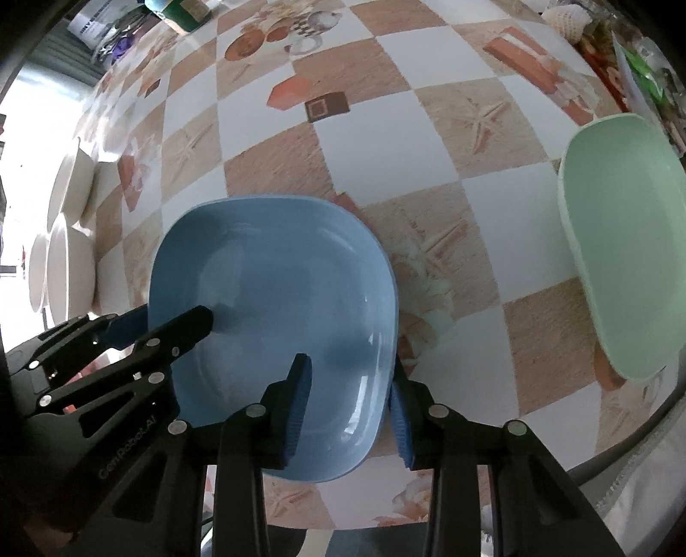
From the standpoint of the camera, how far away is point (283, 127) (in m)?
0.161

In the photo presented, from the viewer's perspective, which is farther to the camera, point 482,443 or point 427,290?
point 427,290

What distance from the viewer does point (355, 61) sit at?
15.1cm

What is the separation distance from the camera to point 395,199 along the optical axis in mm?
145

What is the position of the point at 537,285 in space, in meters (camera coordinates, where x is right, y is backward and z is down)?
(0.114, -0.127, -0.003)

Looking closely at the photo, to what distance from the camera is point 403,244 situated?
0.472ft

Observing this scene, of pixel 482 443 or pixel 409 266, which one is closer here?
pixel 482 443

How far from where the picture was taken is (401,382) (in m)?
0.096

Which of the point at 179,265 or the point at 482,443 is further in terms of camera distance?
the point at 179,265

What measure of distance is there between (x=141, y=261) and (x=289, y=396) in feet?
0.637

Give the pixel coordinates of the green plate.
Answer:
(621,266)

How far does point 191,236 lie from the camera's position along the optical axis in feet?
0.454

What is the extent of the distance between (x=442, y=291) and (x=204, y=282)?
14.5 centimetres

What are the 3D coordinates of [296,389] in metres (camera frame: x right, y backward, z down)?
(-0.018, -0.089, 0.035)

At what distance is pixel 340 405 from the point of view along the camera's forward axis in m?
0.139

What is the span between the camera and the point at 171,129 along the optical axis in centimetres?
18.6

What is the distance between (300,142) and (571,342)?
22.1 cm

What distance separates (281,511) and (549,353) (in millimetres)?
217
